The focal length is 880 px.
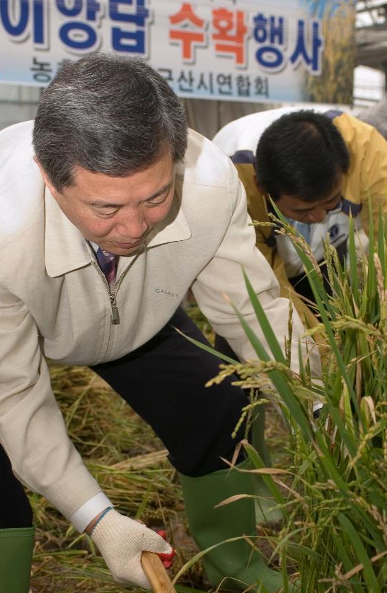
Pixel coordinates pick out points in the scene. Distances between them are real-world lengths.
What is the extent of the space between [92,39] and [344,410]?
12.1 feet

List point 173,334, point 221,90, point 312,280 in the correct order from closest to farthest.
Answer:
point 312,280 → point 173,334 → point 221,90

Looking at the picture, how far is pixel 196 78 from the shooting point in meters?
4.88

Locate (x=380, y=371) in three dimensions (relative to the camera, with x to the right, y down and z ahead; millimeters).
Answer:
(262, 105, 1227)

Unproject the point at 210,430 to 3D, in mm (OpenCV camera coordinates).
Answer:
(40, 312, 2027)

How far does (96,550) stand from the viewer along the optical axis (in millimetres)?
2399

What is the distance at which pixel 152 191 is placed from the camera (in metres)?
1.42

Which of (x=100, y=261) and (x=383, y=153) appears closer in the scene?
(x=100, y=261)

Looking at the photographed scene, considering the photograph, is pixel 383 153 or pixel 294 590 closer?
pixel 294 590

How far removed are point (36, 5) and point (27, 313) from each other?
311 centimetres

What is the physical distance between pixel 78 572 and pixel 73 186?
4.06 feet

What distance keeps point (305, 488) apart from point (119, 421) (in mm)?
2235

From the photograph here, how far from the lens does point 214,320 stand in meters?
1.92

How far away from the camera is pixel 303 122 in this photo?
7.63 ft

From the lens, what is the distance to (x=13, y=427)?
162 centimetres

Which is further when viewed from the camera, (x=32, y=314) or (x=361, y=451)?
(x=32, y=314)

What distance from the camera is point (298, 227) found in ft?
8.49

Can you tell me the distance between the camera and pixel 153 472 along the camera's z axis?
2.99 metres

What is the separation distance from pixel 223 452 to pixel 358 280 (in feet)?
2.53

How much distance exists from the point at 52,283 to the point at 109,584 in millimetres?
963

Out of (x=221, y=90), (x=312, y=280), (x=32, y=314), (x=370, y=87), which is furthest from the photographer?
(x=370, y=87)

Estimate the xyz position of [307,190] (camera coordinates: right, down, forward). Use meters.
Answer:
(0.28, -0.26, 2.22)

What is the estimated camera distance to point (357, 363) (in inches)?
50.0
